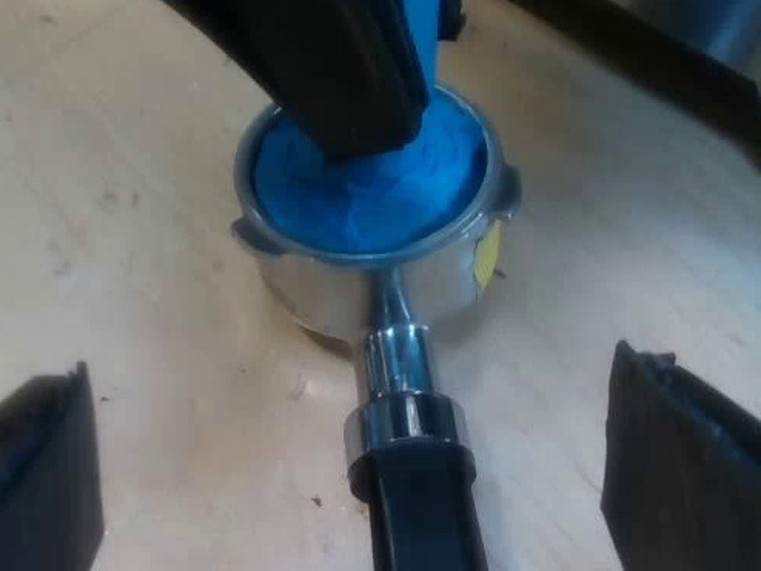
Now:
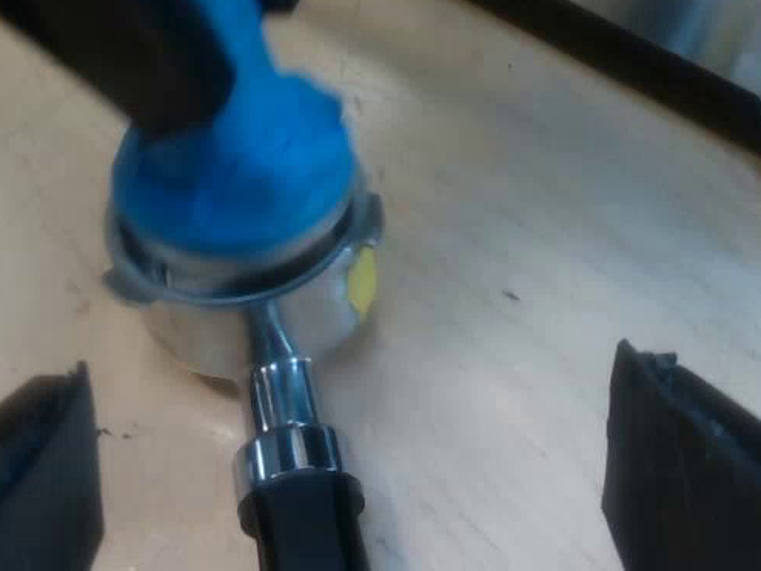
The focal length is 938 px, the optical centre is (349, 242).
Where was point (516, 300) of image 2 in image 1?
[504, 278]
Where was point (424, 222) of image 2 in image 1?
hidden
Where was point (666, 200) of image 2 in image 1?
[656, 183]
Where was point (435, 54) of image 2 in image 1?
hidden
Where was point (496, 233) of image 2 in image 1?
hidden
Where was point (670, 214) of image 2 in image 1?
[660, 197]
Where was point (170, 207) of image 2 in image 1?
moved
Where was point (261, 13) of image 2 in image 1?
moved
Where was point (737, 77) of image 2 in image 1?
[734, 62]
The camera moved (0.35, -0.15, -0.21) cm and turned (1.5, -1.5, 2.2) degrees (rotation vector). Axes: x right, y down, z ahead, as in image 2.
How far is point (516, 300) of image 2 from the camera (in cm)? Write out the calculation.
Match in image 1: (504, 278)
Lens distortion: small
Without the rotation = (504, 278) rotated by (-1.5, 1.5, -2.2) degrees = (531, 296)
Shift in x = 531 - 516 = 15 px
Pixels from centre = 531 - 349 = 182 px
Depth = (focal length × move right - pixels from centre × move ahead) / shift = (938 × 0.35 - 182 × (-0.21)) / 15 = (328.3 - (-38.22)) / 15 = 366.52 / 15 = 24.4 cm
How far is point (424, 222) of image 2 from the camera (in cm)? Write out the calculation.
Match in image 1: hidden, so can't triangulate
Depth by eye ≈ 25.6 cm
